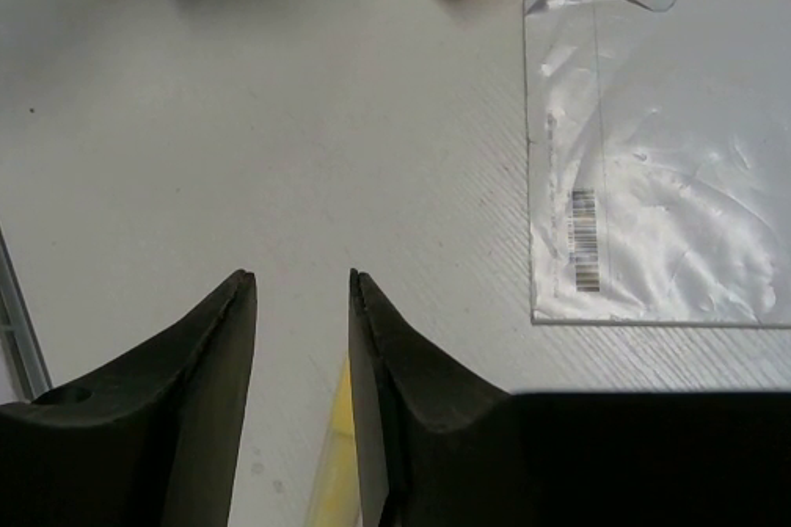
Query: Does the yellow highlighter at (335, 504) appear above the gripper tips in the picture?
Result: No
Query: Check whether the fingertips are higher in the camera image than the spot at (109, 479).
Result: Yes
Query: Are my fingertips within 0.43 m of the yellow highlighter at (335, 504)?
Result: Yes
